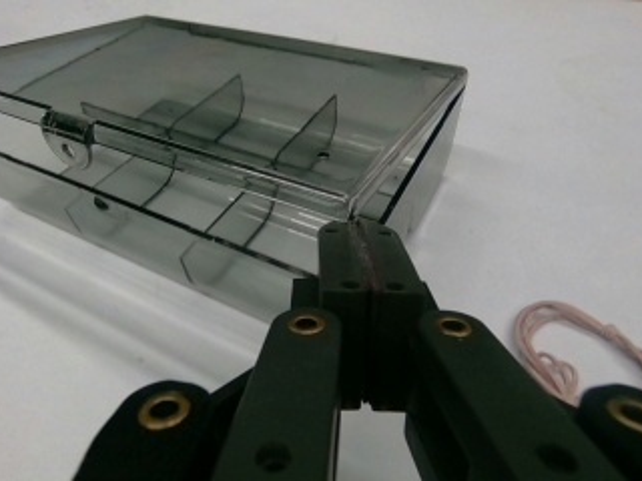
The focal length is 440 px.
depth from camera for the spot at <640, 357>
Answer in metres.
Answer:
approx. 0.141 m
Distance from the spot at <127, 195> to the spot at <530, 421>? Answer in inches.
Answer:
approx. 7.8 in
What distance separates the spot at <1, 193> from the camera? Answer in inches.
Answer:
approx. 7.5 in
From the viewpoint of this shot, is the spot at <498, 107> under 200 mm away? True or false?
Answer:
false
